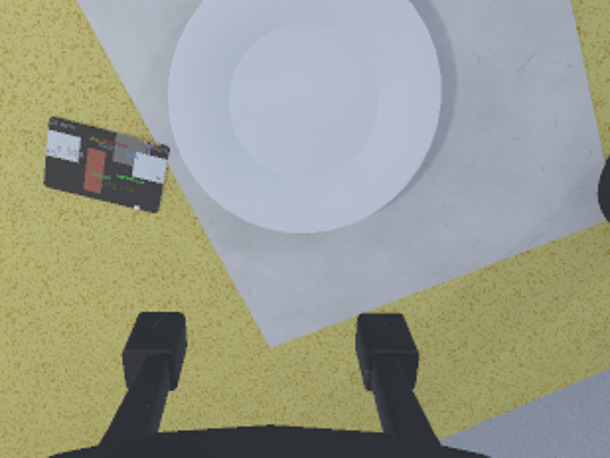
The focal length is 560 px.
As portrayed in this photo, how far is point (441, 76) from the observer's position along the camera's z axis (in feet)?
1.288

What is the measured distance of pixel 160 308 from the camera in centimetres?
45.6

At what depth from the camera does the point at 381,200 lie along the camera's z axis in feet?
1.340

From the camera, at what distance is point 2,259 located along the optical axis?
1.421ft

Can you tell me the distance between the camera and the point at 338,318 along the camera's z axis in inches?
18.26

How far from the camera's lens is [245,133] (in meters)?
0.398

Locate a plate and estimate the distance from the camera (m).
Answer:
(305, 93), 0.389 m

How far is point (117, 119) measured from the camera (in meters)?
0.396

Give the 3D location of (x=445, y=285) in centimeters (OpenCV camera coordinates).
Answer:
(11.3, 4.6, 45.7)

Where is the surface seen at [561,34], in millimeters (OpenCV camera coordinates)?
(169, -128, 386)

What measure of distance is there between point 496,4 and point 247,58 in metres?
0.165

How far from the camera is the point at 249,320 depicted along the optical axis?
0.463 m

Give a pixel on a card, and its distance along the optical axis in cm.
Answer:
(105, 164), 40.5 cm
